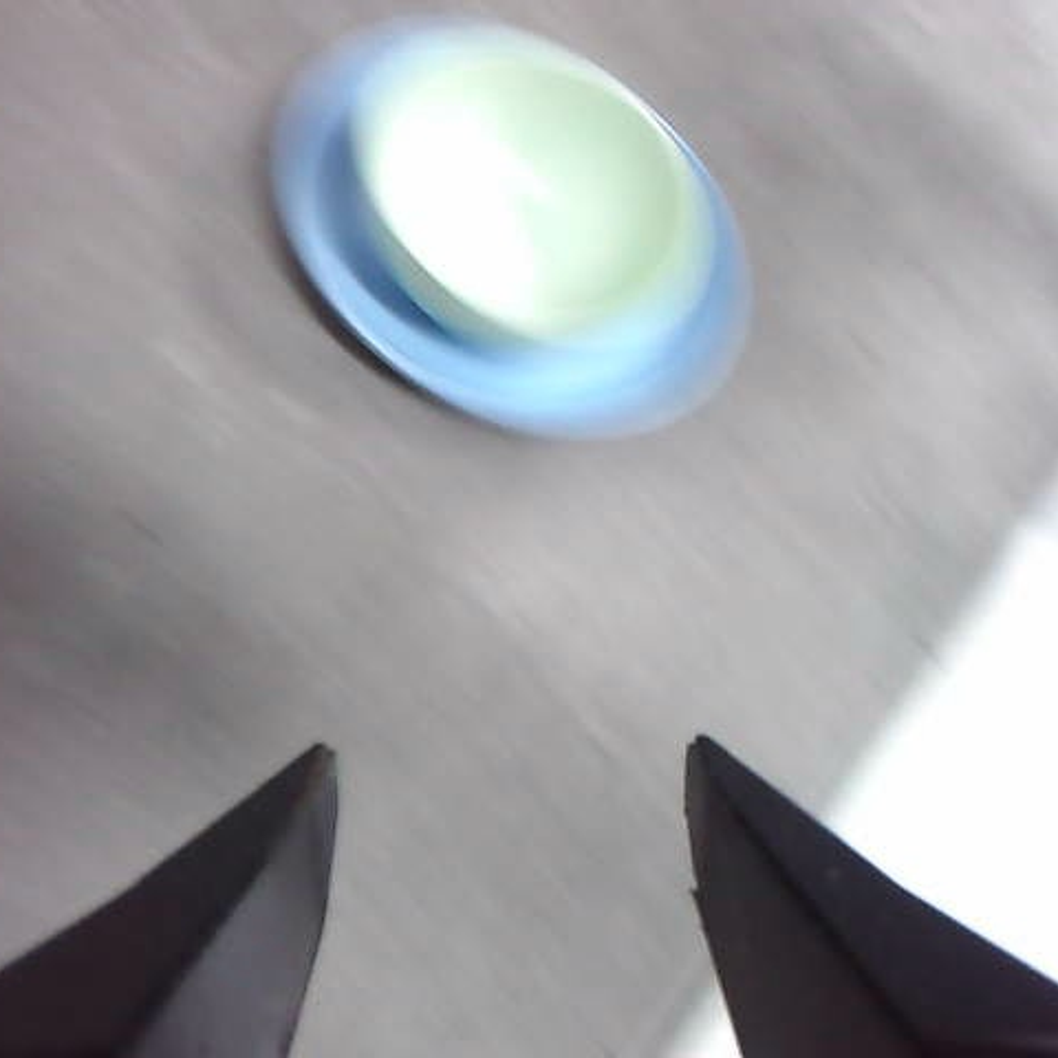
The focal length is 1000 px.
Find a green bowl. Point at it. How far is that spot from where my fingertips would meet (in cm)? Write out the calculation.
Where the fingertips would meet: pixel (522, 770), depth ≈ 12.3 cm
Green bowl: pixel (534, 199), depth ≈ 45.7 cm
Ahead = object depth − fingertip depth = 45.7 − 12.3 = 33.4 cm
Right of the fingertips ≈ 0.8 cm
Down from the fingertips ≈ -18.1 cm
Distance = √(ahead² + right² + down²) = √(33.4² + 0.8² + (-18.1)²) = 38.0 cm
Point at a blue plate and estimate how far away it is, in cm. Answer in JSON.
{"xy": [642, 375], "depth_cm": 43.6}
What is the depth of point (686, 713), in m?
0.390
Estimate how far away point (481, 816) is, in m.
0.348
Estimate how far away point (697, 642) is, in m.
0.404
